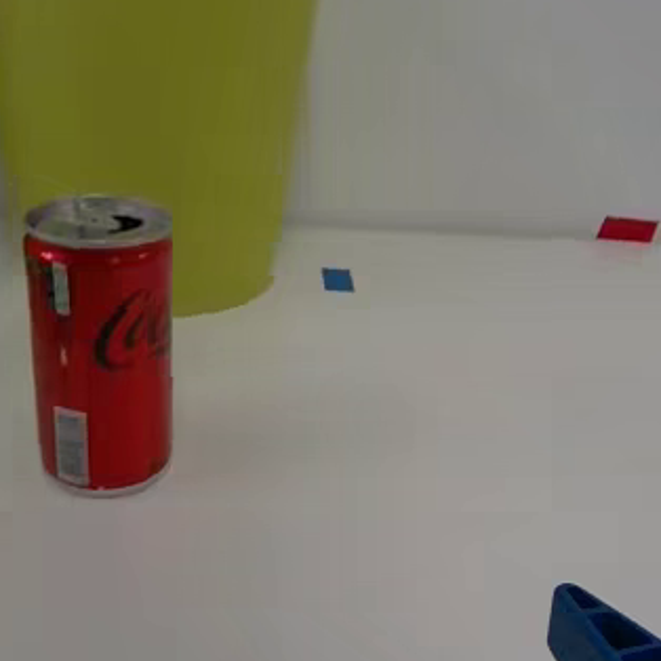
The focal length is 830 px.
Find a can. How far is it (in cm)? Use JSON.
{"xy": [99, 289], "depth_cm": 27.6}
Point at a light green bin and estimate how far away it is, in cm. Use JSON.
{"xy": [173, 28], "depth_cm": 38.4}
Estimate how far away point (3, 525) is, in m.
0.305
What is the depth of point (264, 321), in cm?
47.3
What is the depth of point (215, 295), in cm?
47.2
